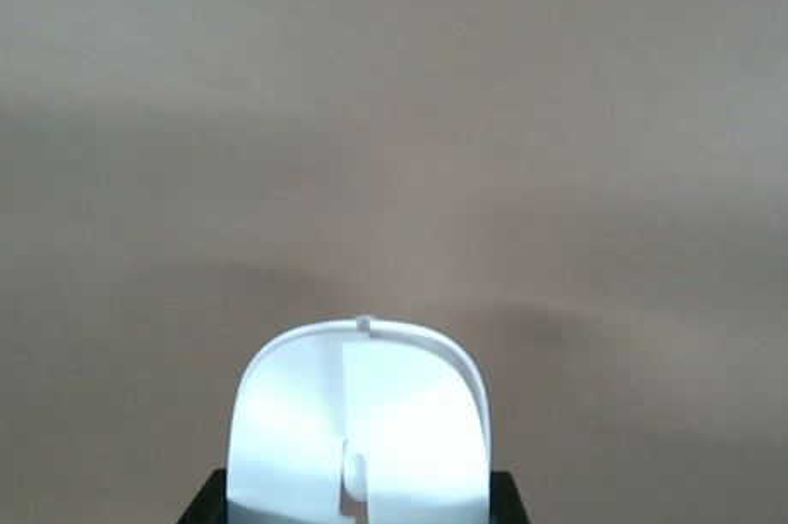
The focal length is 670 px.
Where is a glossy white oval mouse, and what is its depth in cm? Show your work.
Pixel: (357, 478)
Endpoints: (228, 498), (487, 498)
Apparent size = 487 - 228 = 259 px
Actual size: about 5.2 cm
Depth = focal length * actual size / apparent size = 670 * 5.2 / 259 = 13.5 cm
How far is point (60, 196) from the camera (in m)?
0.217
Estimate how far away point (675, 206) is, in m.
0.195
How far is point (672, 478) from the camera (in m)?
0.211
